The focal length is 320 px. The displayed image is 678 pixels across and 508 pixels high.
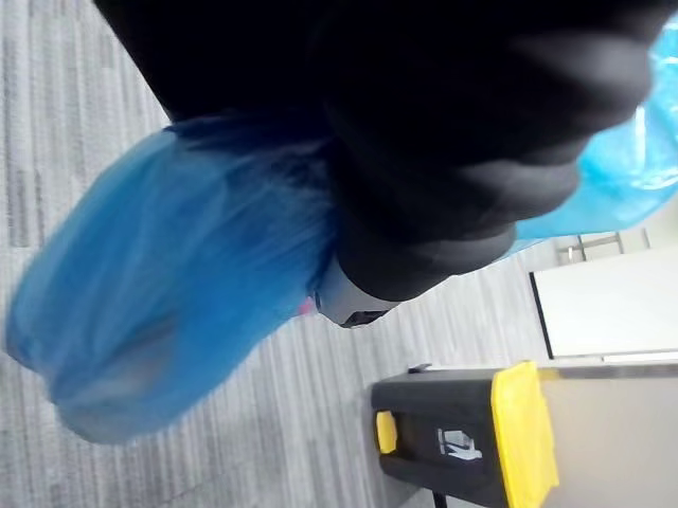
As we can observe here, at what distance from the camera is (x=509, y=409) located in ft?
2.56

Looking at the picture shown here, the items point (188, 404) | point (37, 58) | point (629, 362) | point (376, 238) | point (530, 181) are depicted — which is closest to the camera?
point (530, 181)

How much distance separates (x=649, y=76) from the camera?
0.153 ft

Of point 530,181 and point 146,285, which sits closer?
point 530,181

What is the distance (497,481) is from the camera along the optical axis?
2.626 ft

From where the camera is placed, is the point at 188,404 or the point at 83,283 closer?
the point at 83,283

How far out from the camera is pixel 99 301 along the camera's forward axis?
0.10 meters

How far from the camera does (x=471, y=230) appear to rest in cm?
7.4

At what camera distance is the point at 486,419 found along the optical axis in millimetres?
827

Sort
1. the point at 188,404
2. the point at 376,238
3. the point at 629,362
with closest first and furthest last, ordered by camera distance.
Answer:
the point at 376,238 < the point at 188,404 < the point at 629,362

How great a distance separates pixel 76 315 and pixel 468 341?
5.515ft

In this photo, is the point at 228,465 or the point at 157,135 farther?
the point at 228,465

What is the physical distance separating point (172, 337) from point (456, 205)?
10.2 centimetres

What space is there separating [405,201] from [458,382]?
0.95 m

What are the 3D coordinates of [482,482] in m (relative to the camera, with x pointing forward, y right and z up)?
(0.830, 0.356, -0.567)

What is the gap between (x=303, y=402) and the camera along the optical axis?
80.2cm

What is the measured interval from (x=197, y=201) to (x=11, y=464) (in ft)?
1.99

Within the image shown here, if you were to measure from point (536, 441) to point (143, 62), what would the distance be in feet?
3.53

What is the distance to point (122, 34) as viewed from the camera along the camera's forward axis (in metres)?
0.07

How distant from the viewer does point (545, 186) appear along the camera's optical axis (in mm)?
63

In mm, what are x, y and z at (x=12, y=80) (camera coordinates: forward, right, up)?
(513, -551, 304)

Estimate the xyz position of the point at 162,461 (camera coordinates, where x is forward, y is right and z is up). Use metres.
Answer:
(0.561, -0.322, -0.347)
